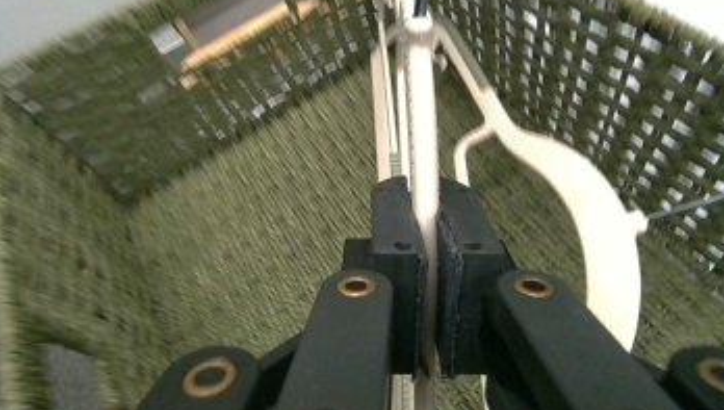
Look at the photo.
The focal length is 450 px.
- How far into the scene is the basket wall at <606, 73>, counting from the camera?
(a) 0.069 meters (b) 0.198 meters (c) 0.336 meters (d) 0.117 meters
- (b)
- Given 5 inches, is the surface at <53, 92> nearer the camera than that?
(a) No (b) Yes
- (a)
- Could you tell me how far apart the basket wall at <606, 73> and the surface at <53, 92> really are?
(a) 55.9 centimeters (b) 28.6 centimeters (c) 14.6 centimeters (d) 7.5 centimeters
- (b)
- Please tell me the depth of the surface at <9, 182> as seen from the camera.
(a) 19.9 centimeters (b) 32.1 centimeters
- (a)
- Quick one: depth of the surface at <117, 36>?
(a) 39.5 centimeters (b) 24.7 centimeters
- (b)
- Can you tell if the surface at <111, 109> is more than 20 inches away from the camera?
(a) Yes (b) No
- (b)
